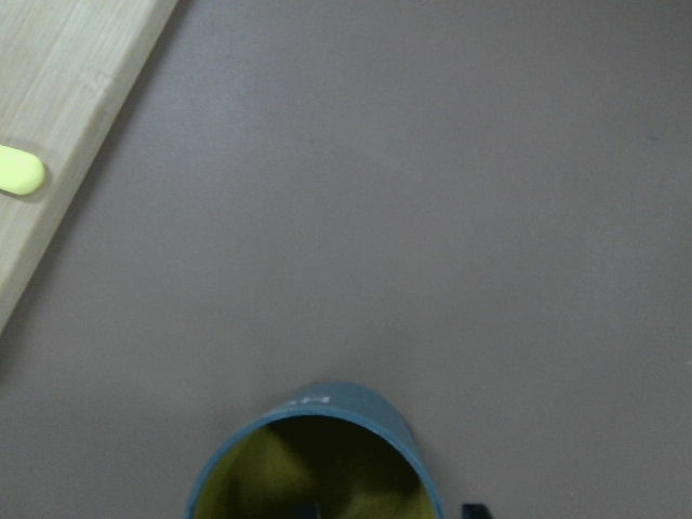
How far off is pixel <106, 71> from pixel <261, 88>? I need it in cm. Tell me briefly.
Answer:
Approximately 8.1 cm.
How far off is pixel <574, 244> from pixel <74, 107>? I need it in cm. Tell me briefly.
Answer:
Approximately 26.9 cm.
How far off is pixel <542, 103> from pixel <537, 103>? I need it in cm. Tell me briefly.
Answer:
Approximately 0.2 cm.
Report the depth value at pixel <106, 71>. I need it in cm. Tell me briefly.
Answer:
I'd say 26.3 cm.
